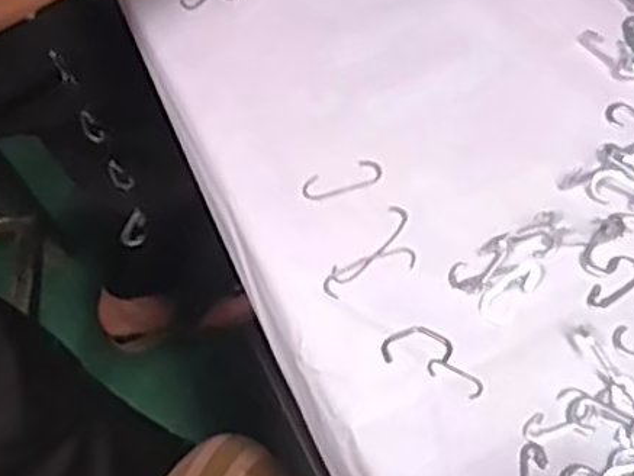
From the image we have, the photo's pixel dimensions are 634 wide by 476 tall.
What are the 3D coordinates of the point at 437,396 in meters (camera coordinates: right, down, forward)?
(0.059, 0.077, 0.424)

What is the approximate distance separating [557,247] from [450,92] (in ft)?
0.377

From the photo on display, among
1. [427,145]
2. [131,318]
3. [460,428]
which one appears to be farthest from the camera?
[131,318]

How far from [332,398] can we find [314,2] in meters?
0.251

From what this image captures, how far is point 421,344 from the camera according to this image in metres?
0.436

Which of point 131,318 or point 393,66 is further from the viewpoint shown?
point 131,318

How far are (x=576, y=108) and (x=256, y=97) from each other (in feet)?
0.607

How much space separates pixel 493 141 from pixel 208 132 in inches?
6.40

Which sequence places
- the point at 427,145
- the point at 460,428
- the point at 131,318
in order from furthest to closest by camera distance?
1. the point at 131,318
2. the point at 427,145
3. the point at 460,428

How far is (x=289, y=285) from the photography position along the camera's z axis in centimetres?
45.8

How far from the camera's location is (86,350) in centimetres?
130.0

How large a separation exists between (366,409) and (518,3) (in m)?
0.271

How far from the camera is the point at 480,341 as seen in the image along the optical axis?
435mm

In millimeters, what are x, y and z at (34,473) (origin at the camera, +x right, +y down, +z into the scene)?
(-270, 226, 851)

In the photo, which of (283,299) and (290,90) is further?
(290,90)

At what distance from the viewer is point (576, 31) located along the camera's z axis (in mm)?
519

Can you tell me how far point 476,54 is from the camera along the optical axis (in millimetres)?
521

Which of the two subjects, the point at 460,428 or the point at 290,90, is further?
the point at 290,90

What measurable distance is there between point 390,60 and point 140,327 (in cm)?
73.9

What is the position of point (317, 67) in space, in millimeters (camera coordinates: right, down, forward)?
(0, -101, 520)

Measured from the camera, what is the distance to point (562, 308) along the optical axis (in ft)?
1.443

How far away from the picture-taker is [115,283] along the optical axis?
1152mm

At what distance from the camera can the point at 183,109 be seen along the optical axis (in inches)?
20.36
